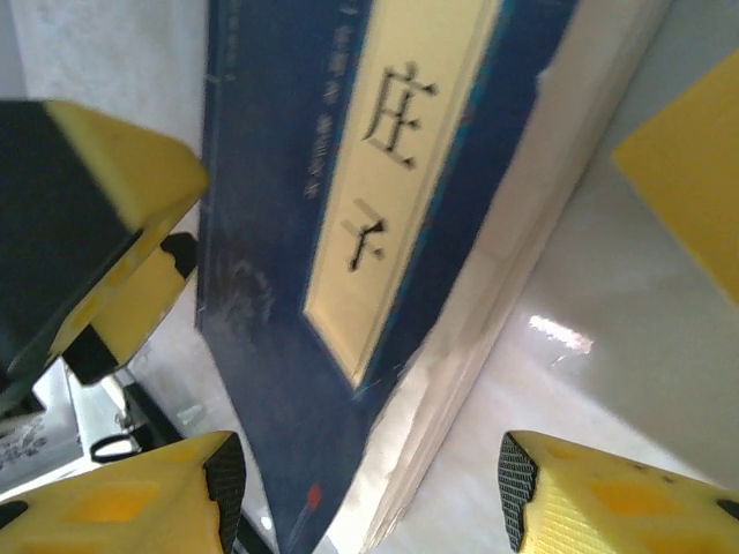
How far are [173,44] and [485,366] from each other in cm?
17.6

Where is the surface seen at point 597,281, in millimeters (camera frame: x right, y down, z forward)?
(48, 0, 95)

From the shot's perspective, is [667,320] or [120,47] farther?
[120,47]

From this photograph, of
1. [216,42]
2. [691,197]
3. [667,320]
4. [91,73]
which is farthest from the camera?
[91,73]

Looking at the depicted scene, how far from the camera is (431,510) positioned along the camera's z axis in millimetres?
150

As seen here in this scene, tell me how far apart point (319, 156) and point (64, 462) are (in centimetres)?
58.7

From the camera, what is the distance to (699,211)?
0.219 ft

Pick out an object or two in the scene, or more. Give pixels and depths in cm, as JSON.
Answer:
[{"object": "cream title label", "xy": [398, 173], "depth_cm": 8.7}]

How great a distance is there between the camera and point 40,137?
94 mm

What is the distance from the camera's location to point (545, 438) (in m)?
0.085

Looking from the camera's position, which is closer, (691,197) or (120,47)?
(691,197)

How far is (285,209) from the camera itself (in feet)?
0.407

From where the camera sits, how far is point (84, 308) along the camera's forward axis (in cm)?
10.0

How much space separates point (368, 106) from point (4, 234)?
76mm

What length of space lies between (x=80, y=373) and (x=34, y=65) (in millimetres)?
264

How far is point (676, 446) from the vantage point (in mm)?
93

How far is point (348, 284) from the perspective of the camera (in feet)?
0.345

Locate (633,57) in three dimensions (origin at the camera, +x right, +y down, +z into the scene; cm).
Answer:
(4.7, -4.0, 8.0)
